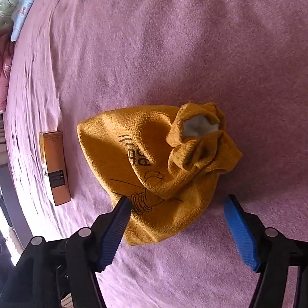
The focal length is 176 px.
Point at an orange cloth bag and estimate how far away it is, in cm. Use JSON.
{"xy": [155, 173], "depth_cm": 10.6}
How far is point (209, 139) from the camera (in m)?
0.078
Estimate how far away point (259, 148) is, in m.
0.103
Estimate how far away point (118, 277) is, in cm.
24.0
